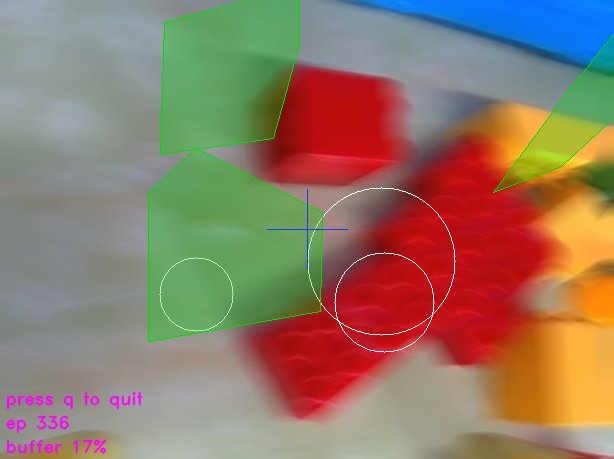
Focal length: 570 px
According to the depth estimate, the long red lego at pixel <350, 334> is eight inches from the camera.
